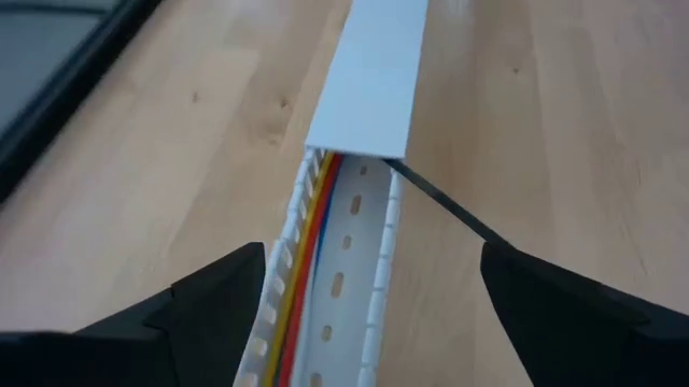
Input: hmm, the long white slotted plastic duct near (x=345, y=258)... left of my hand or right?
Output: Left for the long white slotted plastic duct near (x=345, y=258).
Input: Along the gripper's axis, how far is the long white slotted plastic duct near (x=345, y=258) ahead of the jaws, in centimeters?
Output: Approximately 7.1cm.
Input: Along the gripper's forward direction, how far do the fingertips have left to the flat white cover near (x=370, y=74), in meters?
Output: Looks like 0.103m.
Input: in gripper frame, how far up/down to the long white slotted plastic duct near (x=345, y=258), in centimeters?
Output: The TCP, moving up or down in the gripper frame to center on the long white slotted plastic duct near (x=345, y=258), needs to go 4.1cm down.
